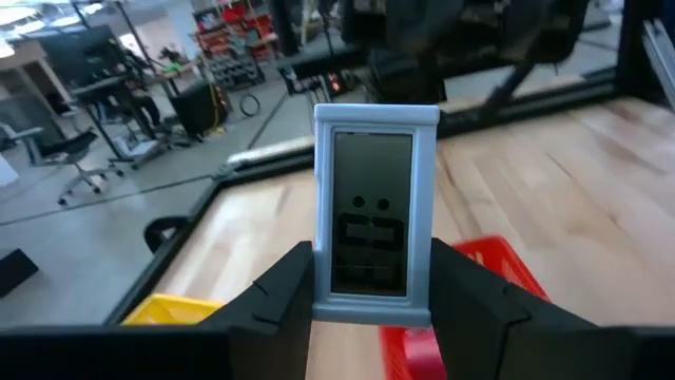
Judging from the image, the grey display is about 4 centimeters long.
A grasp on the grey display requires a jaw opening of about 2 centimeters.
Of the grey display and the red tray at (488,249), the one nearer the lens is the grey display.
